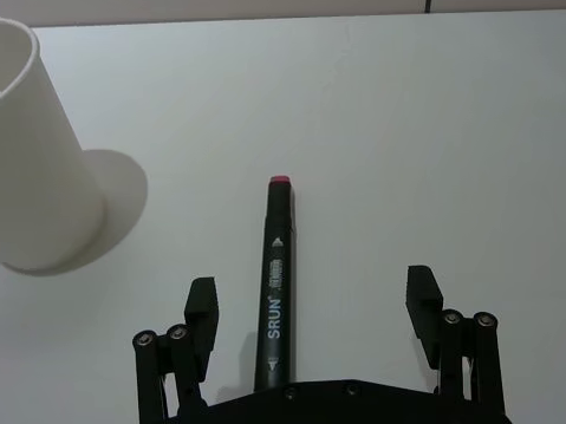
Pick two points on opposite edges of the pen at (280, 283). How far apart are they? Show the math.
Actual size ~ 1.4 cm
Opposite edges: (262, 283), (291, 284)
Apparent size = sqrt((291 - 262)**2 + (284 - 283)**2) = 29 px
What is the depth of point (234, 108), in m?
0.336
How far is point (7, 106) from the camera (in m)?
0.183
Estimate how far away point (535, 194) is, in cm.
26.7
